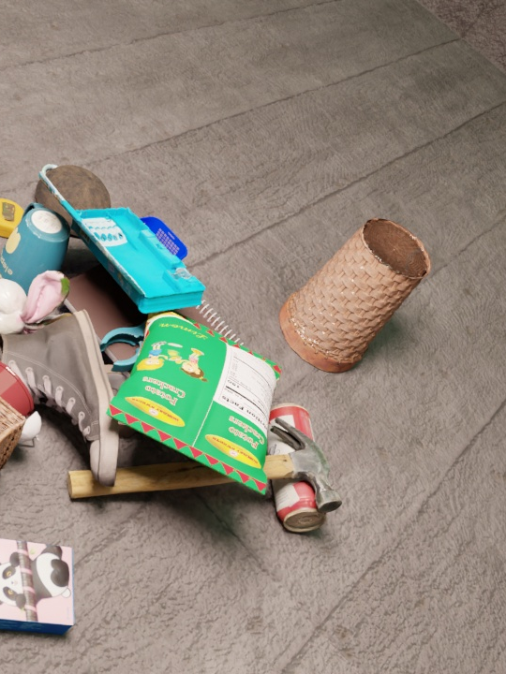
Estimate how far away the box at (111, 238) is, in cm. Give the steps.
Edge pixels: (49, 163), (182, 308)
True size ≈ 25.8 cm
Size in the image = sqrt((182 - 49)^2 + (308 - 163)^2) = 197 px
Focal length ≈ 860 px
Distance from the camera = focal length * true size / size in the image = 860 * 25.8 / 197 = 112.6 cm
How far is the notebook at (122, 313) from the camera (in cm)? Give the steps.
Edge pixels: (71, 278), (233, 333)
True size ≈ 23.2 cm
Size in the image = sqrt((233 - 71)^2 + (333 - 278)^2) = 171 px
Distance from the camera = focal length * true size / size in the image = 860 * 23.2 / 171 = 116.7 cm
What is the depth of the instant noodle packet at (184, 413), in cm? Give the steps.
Edge pixels: (110, 400), (268, 479)
True size ≈ 21.2 cm
Size in the image = sqrt((268 - 110)^2 + (479 - 400)^2) = 177 px
Distance from the camera = focal length * true size / size in the image = 860 * 21.2 / 177 = 103.0 cm
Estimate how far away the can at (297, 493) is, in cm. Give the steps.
Edge pixels: (283, 404), (303, 533)
True size ≈ 17.5 cm
Size in the image = sqrt((303 - 283)^2 + (533 - 404)^2) = 131 px
Distance from the camera = focal length * true size / size in the image = 860 * 17.5 / 131 = 114.9 cm
